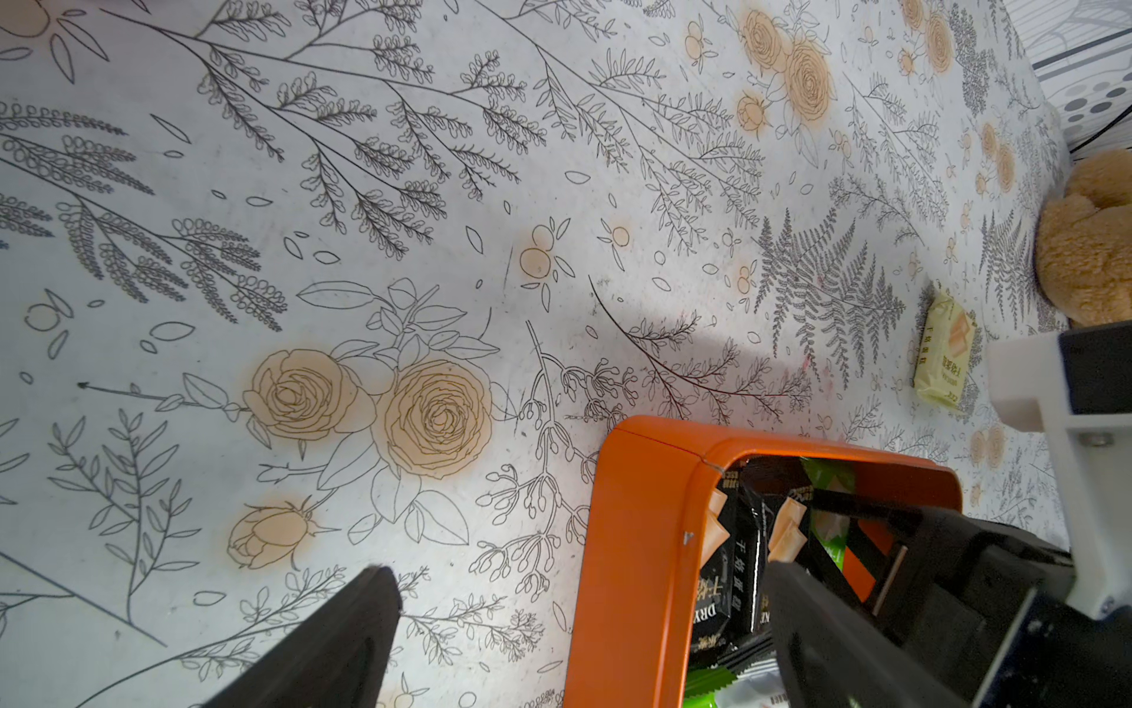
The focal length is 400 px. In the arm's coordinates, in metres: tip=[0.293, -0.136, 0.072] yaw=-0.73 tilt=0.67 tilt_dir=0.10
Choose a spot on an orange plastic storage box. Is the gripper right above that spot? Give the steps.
Orange plastic storage box: at (662, 463)
Going straight down, the gripper lands at: (493, 499)
Error right in the picture ≈ 0.046 m
Error up in the picture ≈ 0.017 m
Picture right, in the arm's axes = (cos(yaw), sin(yaw)) = (cos(-0.73), sin(-0.73)) = (0.745, -0.667)
Picture up, in the arm's axes = (-sin(yaw), cos(yaw)) = (0.667, 0.745)
Move = error right × picture right + error up × picture up = 0.046 × (0.745, -0.667) + 0.017 × (0.667, 0.745) = (0.046, -0.018) m
Goal = tip + move = (0.293, -0.136) + (0.046, -0.018) = (0.339, -0.154) m
Length of the move = √(0.046² + (-0.018)²) = 0.049 m
Lined up (within 0.02 m)? 0.049 ≥ 0.02, so no
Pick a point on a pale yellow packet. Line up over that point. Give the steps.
Pale yellow packet: at (949, 328)
Going straight down, the gripper lands at: (493, 499)
Error right in the picture ≈ 0.332 m
Error up in the picture ≈ 0.070 m
Picture right, in the arm's axes = (cos(yaw), sin(yaw)) = (cos(-0.73), sin(-0.73)) = (0.745, -0.667)
Picture up, in the arm's axes = (-sin(yaw), cos(yaw)) = (0.667, 0.745)
Move = error right × picture right + error up × picture up = 0.332 × (0.745, -0.667) + 0.070 × (0.667, 0.745) = (0.294, -0.169) m
Goal = tip + move = (0.293, -0.136) + (0.294, -0.169) = (0.587, -0.305) m
Length of the move = √(0.294² + (-0.169)²) = 0.339 m
Lined up already (within 0.02 m)? 0.339 ≥ 0.02, so no
